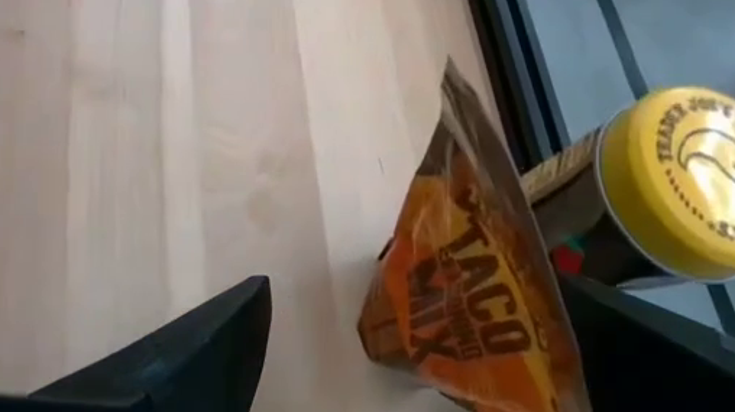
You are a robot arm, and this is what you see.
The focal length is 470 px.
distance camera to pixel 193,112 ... 194 mm.
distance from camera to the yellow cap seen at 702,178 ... 109 mm.
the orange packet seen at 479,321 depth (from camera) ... 112 mm.
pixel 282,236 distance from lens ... 187 mm.
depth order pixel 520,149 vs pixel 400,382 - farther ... Pixel 520,149.
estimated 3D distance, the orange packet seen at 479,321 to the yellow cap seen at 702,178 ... 61 mm.
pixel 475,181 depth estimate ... 104 mm.
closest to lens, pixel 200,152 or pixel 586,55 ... Pixel 200,152.
